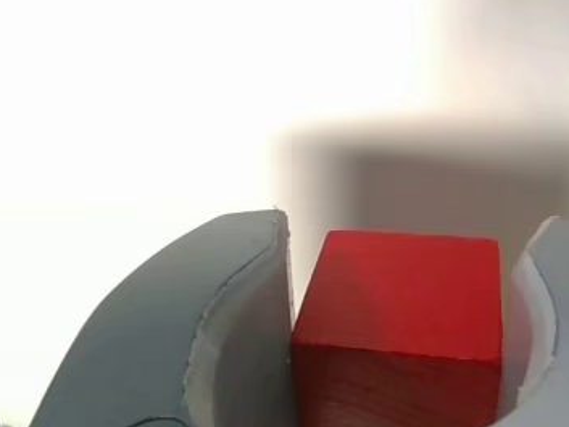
> i need the depth for point (424, 8)
(in cm) Answer in JSON.
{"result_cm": 15.8}
> How far do you reckon point (365, 337) is from point (310, 45), in cm? Answer in JSON.
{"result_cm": 8.9}
> depth from camera for point (310, 45)
(in cm) Answer in JSON.
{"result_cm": 17.0}
> Which is at less depth: point (97, 136) or point (365, 337)? Answer in JSON.
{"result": "point (365, 337)"}
> How distant is point (424, 8) from point (518, 86), in cm? Answer in JSON.
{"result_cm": 3.0}
